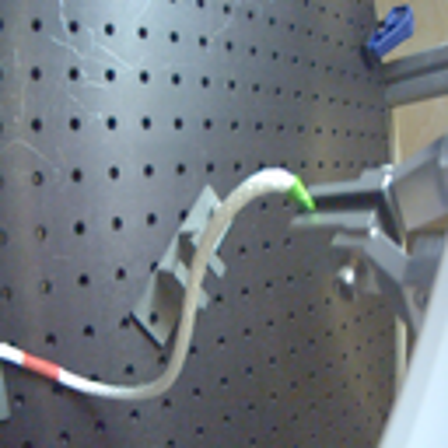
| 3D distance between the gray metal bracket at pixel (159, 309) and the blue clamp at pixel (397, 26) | 366 mm |
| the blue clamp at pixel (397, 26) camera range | 386 mm |
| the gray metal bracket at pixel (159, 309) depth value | 239 mm |
